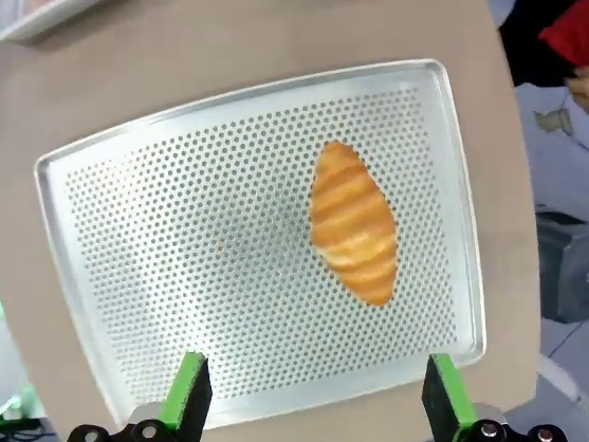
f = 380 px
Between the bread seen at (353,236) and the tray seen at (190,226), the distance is 15cm.
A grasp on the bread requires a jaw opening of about 7cm.
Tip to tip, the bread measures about 13cm.
